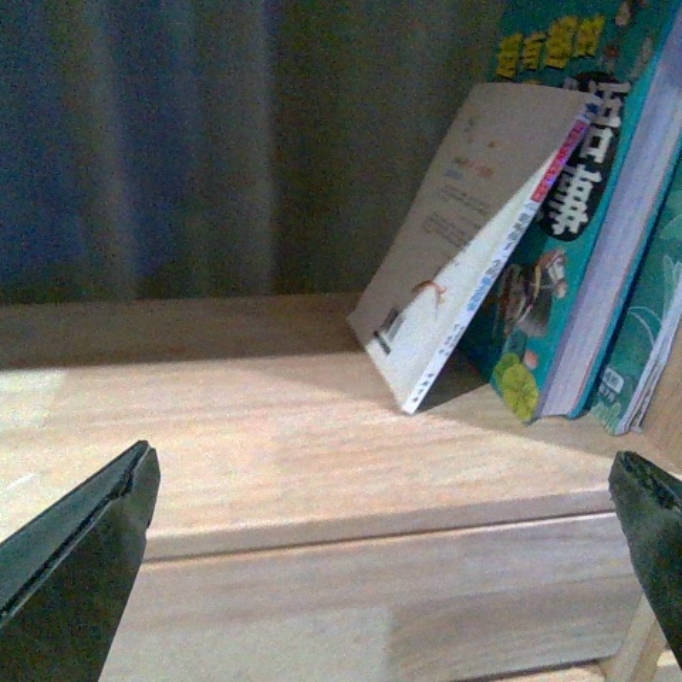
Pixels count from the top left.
If a scanner moves across this frame left to right, which of the paperback at (446,240) or the teal book at (580,212) gets scanned earlier?
The paperback
Suppose someone exchanges the positions of the teal book at (580,212) and the paperback at (446,240); where would the teal book at (580,212) sit relative to the paperback at (446,240) in the photo, right or left?
Left
